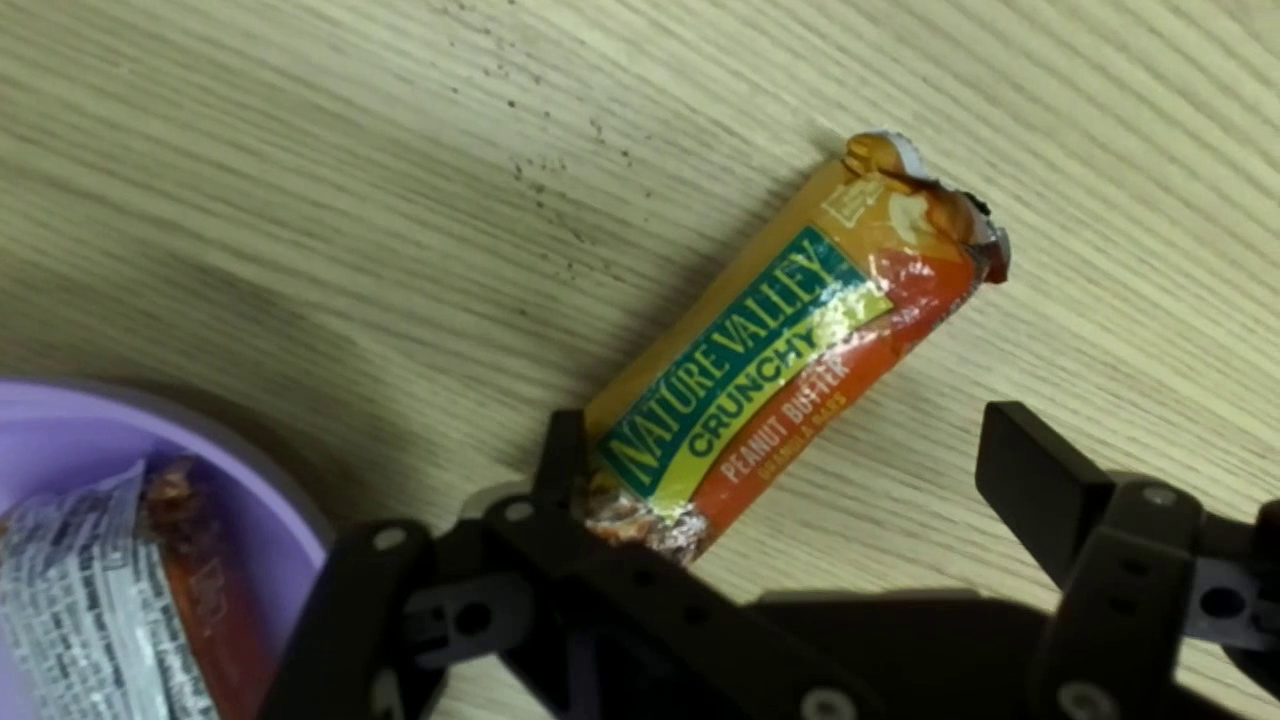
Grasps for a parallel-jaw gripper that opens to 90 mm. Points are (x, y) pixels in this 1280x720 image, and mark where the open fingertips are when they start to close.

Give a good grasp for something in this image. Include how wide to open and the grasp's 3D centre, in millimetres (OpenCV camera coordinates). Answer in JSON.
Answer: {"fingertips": [[694, 215], [842, 421]], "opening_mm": 63, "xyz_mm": [29, -6, 170]}

